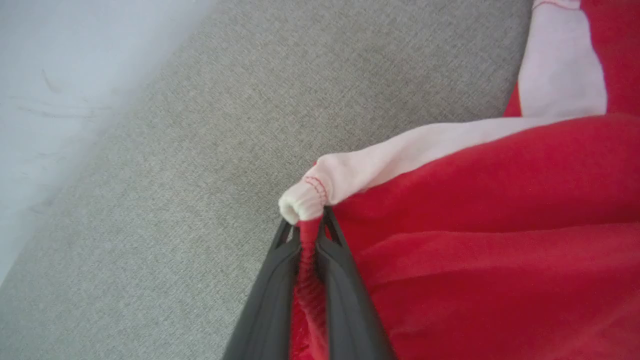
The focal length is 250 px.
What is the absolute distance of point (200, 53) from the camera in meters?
0.205

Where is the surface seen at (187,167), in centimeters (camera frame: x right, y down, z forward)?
(-9.9, -0.6, 18.3)

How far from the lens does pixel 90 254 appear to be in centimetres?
19.4

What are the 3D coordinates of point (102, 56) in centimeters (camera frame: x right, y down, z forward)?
(-23.7, -13.0, 25.5)

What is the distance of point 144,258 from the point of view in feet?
0.586

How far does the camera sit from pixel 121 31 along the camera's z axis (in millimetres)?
250

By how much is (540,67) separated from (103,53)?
384mm

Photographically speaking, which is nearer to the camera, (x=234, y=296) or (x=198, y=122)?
(x=234, y=296)

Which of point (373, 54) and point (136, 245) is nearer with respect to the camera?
point (373, 54)

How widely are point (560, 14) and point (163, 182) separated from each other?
0.282 metres

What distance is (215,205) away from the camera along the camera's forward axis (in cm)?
17.0

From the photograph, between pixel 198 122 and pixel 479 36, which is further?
pixel 198 122

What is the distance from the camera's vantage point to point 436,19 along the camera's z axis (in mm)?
156

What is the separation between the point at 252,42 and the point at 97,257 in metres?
0.214

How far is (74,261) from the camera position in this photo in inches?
7.82

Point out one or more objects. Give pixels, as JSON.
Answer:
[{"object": "garment", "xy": [475, 225]}, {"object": "white band", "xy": [399, 150]}]

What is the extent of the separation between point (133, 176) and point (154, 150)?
28 millimetres

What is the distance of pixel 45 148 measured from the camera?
284mm
